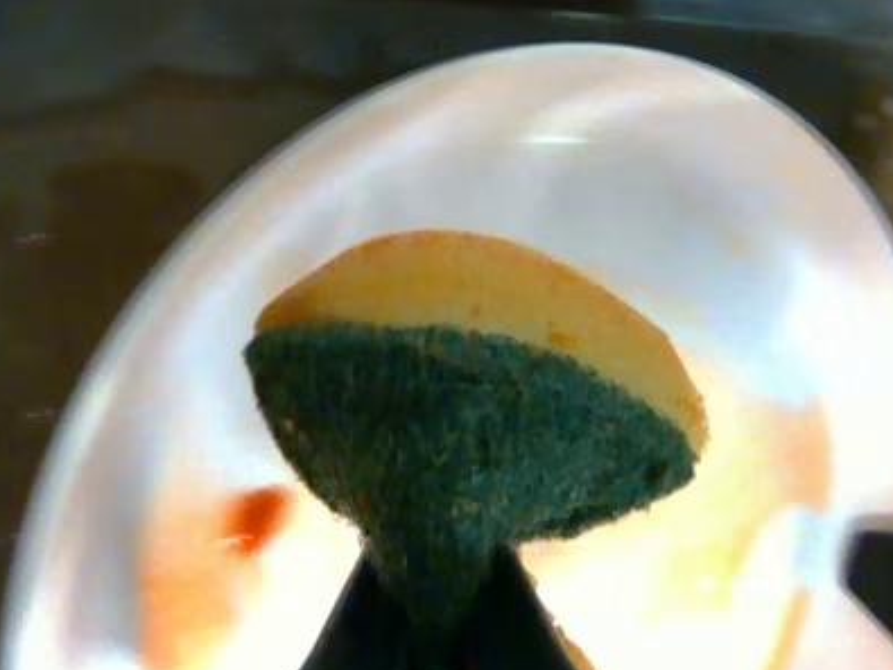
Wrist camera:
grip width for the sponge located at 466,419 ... 4.1 cm
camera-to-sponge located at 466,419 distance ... 7.3 cm
